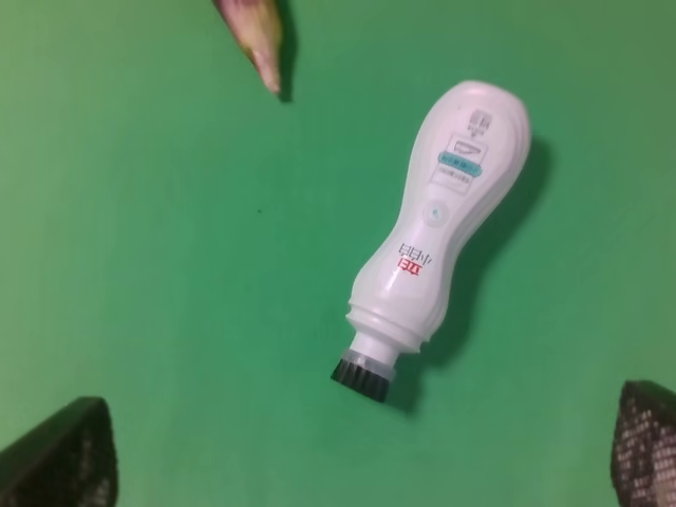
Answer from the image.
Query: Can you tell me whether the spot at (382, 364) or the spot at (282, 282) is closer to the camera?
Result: the spot at (382, 364)
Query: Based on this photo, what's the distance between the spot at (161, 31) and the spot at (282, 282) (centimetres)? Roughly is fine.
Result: around 15 centimeters
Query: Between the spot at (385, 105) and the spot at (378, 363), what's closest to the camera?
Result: the spot at (378, 363)
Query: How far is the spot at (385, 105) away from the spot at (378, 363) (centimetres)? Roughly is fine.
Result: around 13 centimeters
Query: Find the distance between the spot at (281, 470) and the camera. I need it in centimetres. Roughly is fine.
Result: around 30 centimeters
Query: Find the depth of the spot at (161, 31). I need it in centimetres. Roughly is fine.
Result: around 34 centimeters
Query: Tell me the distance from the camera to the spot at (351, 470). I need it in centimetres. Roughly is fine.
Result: around 30 centimeters
